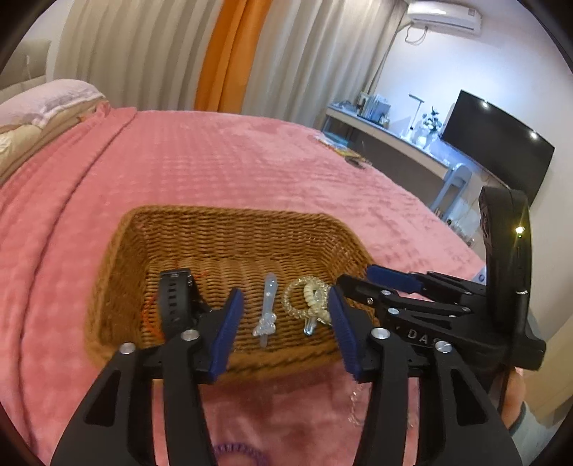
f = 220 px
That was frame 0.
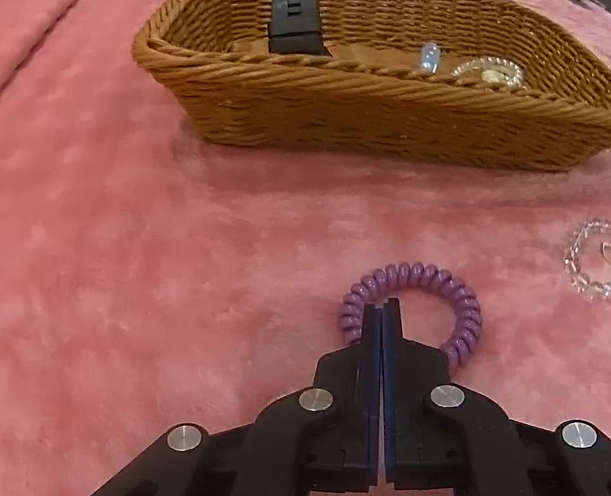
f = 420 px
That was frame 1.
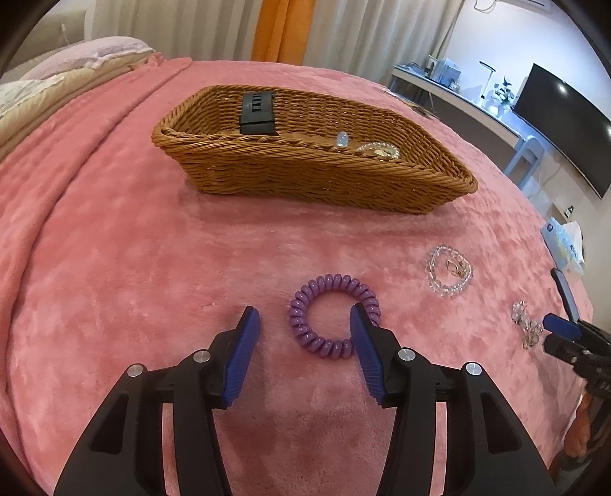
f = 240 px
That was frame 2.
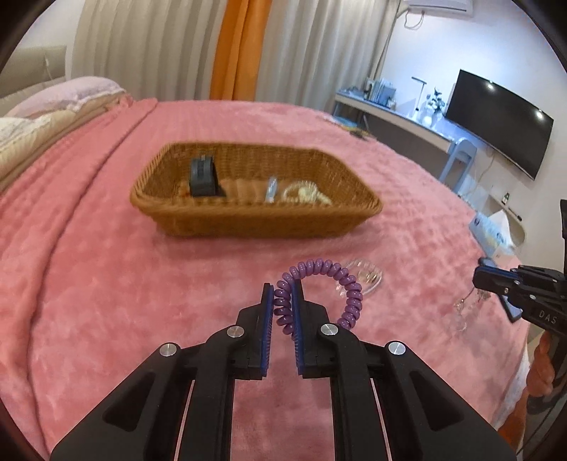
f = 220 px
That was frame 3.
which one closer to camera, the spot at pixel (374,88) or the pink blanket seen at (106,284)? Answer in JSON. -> {"value": "pink blanket seen at (106,284)"}
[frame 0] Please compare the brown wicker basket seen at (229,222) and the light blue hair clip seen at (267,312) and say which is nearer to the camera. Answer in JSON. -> {"value": "light blue hair clip"}
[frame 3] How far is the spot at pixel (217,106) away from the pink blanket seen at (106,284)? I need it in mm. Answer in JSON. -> {"value_mm": 1038}
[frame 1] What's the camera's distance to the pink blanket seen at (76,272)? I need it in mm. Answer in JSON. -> {"value_mm": 154}
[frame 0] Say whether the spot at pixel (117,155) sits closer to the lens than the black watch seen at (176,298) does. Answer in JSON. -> {"value": false}
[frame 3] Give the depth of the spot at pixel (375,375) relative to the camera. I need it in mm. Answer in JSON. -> {"value_mm": 63}
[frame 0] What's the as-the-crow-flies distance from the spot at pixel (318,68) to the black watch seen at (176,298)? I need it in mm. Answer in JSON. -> {"value_mm": 2254}
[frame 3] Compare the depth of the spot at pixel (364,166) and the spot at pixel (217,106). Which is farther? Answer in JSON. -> {"value": "spot at pixel (217,106)"}
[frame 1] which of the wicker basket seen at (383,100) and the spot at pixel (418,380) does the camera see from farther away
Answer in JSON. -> {"value": "wicker basket seen at (383,100)"}
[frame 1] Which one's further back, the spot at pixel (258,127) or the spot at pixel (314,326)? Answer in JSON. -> {"value": "spot at pixel (258,127)"}
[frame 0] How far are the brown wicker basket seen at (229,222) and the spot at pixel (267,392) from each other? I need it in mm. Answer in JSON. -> {"value_mm": 189}
